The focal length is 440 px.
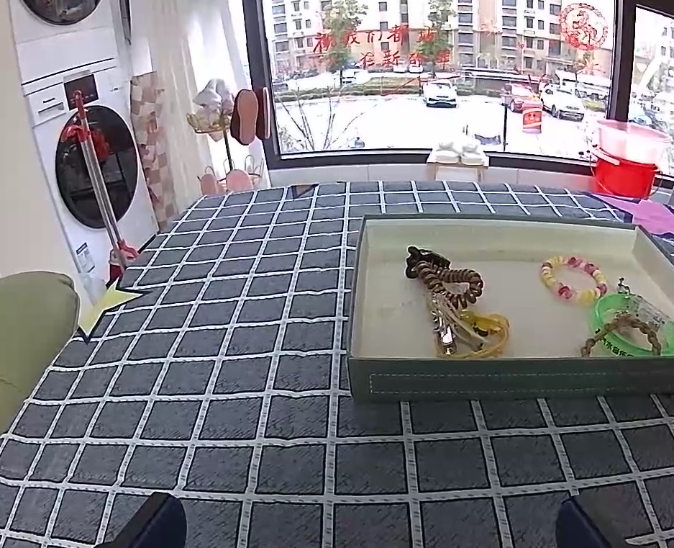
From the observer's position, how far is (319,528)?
0.239 metres

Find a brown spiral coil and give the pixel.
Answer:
[447, 281]

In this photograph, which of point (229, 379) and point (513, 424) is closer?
point (513, 424)

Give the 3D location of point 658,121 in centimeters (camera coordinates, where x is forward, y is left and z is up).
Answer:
(169.9, -153.9, 86.1)

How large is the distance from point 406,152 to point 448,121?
26.4 cm

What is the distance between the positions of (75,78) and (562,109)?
207.7 cm

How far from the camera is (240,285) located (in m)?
0.513

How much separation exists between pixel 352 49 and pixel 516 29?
29.84 inches

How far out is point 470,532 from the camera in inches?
8.83

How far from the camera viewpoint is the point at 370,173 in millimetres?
2099

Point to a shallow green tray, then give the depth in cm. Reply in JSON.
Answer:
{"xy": [544, 380], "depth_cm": 31.0}

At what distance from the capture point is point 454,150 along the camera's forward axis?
1862mm

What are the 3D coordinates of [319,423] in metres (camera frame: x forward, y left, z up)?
(0.318, 0.014, -0.111)

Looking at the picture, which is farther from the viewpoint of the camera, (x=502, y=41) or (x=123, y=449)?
(x=502, y=41)

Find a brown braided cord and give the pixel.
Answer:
(626, 337)

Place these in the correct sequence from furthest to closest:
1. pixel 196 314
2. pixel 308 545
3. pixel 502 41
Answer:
1. pixel 502 41
2. pixel 196 314
3. pixel 308 545

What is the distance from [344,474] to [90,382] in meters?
0.279

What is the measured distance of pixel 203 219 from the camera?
720mm

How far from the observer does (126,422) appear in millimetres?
337

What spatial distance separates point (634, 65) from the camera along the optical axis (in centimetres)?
160.4
